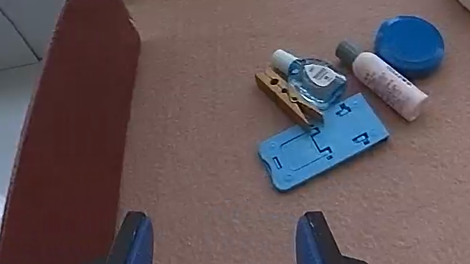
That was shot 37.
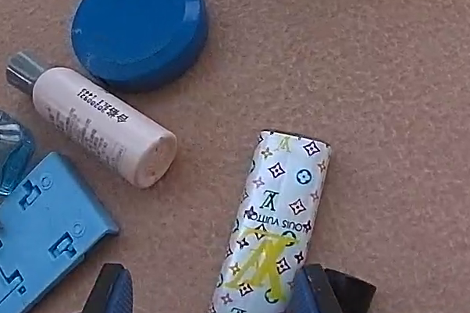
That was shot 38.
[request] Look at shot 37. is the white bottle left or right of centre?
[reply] right
